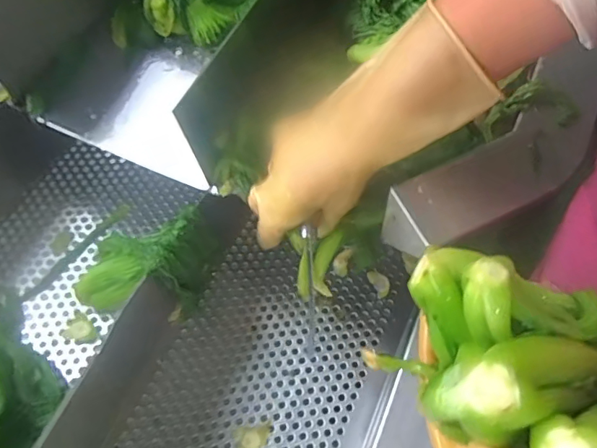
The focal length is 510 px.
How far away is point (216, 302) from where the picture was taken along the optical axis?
0.621 m

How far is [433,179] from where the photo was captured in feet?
1.446

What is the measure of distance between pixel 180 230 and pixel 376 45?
280 mm

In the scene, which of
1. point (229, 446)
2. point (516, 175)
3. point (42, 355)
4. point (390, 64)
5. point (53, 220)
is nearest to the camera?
point (390, 64)

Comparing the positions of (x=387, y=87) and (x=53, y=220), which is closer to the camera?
(x=387, y=87)

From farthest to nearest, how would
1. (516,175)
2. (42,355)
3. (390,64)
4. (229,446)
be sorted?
1. (42,355)
2. (229,446)
3. (516,175)
4. (390,64)

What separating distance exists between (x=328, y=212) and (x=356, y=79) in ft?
0.398

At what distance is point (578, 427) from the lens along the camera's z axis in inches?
6.68

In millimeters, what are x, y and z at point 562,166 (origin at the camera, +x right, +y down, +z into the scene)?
(235, -51, 433)

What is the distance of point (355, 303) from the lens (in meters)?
0.618

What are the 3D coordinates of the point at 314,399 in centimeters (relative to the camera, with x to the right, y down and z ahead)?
(1.9, 19.4, 56.4)

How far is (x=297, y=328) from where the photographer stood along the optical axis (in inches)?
23.81

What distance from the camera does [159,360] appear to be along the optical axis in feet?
1.928

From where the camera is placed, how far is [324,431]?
21.52 inches

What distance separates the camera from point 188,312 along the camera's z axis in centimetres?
61.2

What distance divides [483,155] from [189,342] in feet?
1.255

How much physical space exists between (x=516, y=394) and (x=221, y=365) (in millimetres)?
453

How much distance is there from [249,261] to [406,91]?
1.105 feet

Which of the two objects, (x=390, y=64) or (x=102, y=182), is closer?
(x=390, y=64)

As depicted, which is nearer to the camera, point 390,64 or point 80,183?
point 390,64

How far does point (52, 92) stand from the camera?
0.626m

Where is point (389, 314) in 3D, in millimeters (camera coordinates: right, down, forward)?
(111, 110, 609)

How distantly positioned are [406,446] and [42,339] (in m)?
0.426
